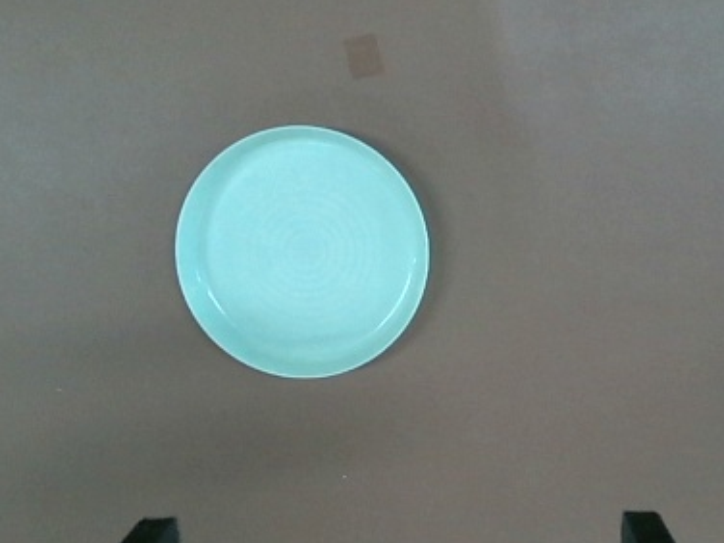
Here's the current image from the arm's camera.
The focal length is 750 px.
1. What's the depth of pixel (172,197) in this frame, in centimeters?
57.1
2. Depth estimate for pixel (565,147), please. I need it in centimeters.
52.8
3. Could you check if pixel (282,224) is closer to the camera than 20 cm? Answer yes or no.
No
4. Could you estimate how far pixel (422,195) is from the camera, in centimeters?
54.7
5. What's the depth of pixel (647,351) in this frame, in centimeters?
54.1
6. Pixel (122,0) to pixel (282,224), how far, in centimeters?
19.7
